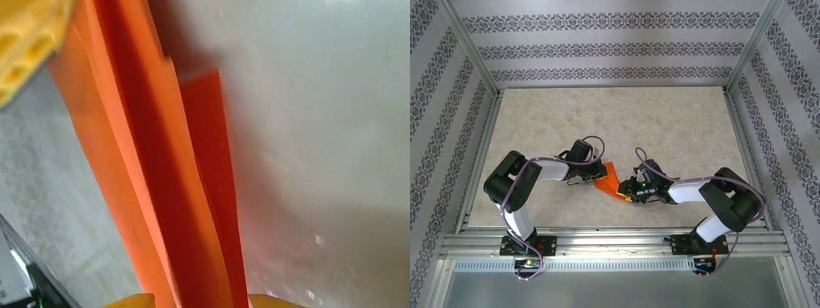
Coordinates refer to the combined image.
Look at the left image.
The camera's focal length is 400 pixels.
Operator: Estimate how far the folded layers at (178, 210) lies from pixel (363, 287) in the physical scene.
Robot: 4.3 cm
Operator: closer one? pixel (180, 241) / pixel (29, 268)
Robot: pixel (180, 241)
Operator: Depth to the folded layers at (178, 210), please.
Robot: 9.3 cm
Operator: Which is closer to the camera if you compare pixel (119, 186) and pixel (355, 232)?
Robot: pixel (355, 232)
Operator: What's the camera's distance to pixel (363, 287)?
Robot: 7.0 cm
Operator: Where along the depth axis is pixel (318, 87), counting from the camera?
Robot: 6.3 cm
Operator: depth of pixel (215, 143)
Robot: 8.7 cm
